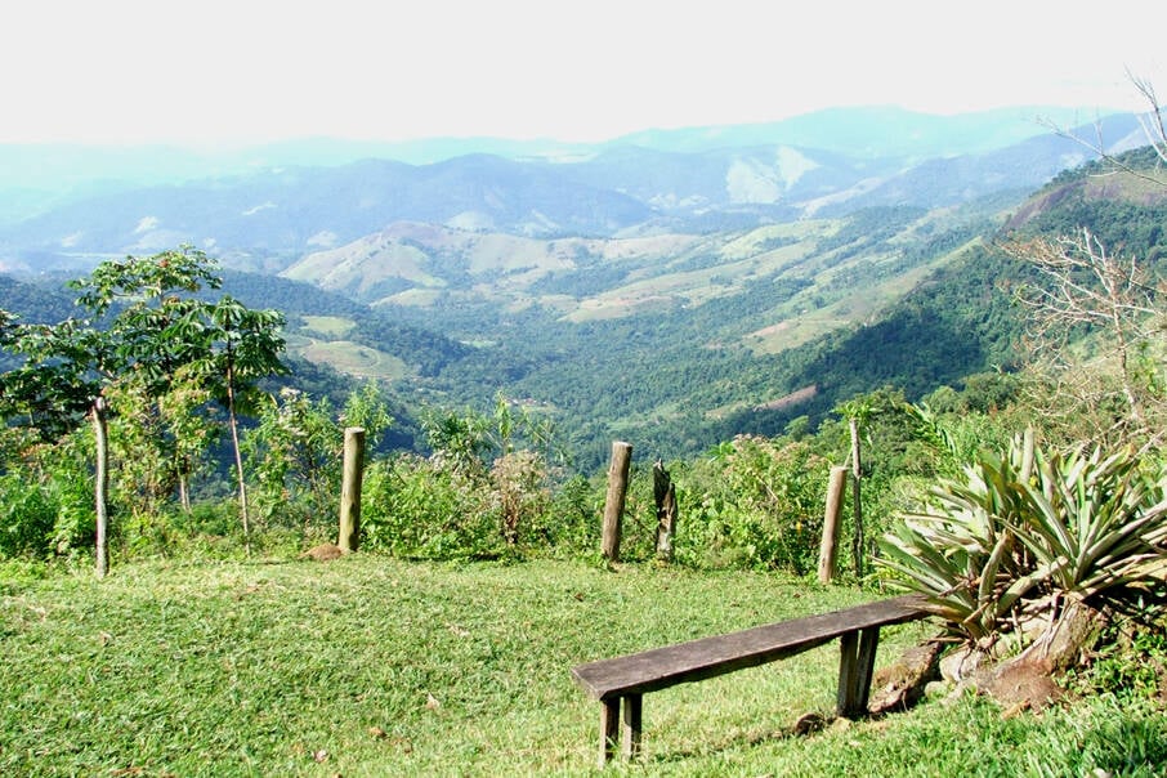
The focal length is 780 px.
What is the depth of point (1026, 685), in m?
3.410
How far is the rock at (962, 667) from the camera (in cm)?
388.1
